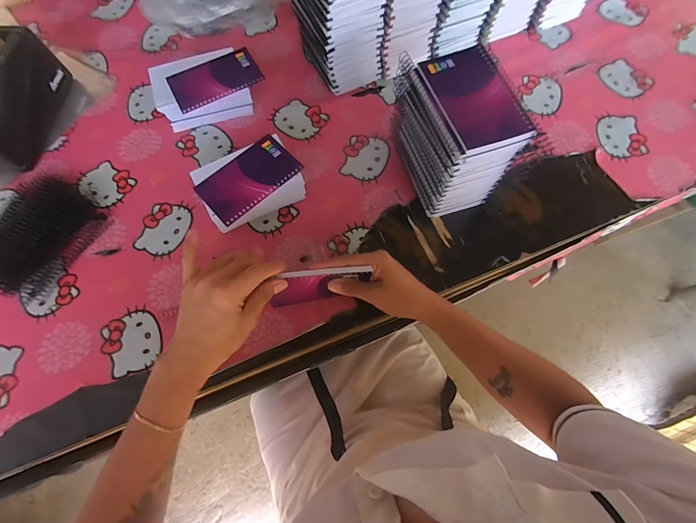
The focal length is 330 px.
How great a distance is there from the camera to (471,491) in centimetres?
21.0

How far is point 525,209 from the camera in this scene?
0.49 metres

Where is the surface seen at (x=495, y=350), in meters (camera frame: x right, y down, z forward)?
(0.171, 0.103, 0.388)

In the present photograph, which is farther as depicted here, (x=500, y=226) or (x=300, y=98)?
(x=300, y=98)

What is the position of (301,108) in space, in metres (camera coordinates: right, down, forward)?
(-0.078, -0.258, 0.566)

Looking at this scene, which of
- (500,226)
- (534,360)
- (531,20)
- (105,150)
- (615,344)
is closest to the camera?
(534,360)

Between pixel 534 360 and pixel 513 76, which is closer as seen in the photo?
pixel 534 360

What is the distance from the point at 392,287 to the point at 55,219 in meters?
0.51

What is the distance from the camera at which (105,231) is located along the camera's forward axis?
1.619ft

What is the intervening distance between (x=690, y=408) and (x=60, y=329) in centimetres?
183.8

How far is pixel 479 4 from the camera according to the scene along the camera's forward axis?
53.4 centimetres

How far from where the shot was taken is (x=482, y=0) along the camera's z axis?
0.53 m

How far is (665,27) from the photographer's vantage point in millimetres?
610

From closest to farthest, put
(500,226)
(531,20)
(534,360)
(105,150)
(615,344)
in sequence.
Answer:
(534,360)
(500,226)
(105,150)
(531,20)
(615,344)

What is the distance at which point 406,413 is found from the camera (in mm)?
514

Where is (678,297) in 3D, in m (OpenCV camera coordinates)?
(1.317, 0.145, 1.336)

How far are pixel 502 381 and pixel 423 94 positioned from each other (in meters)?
0.35

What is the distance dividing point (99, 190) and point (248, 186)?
261 mm

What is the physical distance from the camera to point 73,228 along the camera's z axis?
0.49m

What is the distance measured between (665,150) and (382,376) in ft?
1.90

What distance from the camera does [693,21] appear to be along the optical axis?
0.62m

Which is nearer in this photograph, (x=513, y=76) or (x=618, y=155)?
(x=618, y=155)

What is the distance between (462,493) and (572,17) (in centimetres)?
81.4
